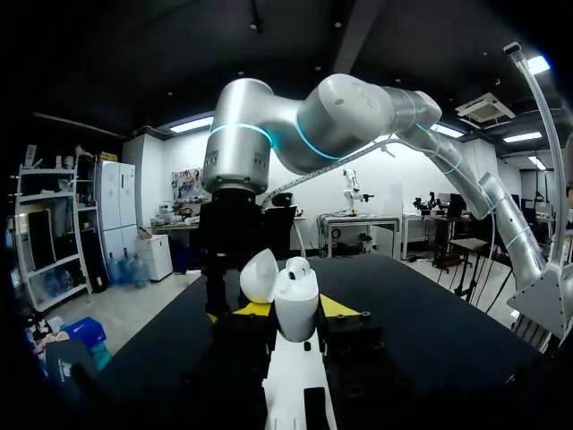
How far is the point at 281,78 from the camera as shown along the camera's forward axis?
2.397 metres

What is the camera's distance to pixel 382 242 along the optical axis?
3.146 m

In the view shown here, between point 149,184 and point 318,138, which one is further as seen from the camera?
point 149,184

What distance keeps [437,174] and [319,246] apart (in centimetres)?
295.8

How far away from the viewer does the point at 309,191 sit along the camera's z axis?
312.2 centimetres

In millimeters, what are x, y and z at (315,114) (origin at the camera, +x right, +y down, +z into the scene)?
(19, -136, 202)

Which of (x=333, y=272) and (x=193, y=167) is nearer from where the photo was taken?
(x=333, y=272)

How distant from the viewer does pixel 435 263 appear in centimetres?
229.6

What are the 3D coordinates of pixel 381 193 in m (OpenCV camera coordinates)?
(1.476, -0.585, 3.140)

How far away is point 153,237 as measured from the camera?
205.4 centimetres

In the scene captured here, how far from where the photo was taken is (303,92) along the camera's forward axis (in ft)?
8.253

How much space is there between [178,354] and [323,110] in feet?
1.338

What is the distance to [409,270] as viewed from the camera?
0.527 meters

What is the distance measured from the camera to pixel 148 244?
6.325ft

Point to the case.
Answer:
[296, 296]

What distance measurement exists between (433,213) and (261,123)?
10.846 feet

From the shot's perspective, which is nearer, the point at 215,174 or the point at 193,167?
the point at 215,174

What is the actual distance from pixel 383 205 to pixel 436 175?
1.535 m
